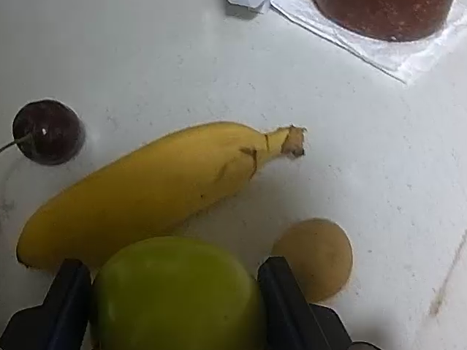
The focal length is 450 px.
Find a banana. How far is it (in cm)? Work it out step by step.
Location: (158, 193)
Opposite edges: (138, 148), (178, 227)
Size in pixels = √((178 - 138)² + (227 - 148)²) = 89 px
Real size ≈ 2.9 cm
Depth = focal length · real size / size in pixels = 450 · 2.9 / 89 = 14.7 cm
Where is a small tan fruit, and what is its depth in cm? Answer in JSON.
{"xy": [316, 258], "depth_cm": 13.4}
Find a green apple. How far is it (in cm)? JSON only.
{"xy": [177, 323], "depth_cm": 9.3}
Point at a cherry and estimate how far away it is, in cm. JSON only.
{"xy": [49, 131], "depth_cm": 17.5}
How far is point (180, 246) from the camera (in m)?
0.107
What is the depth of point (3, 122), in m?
0.213
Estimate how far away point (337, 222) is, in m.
0.154
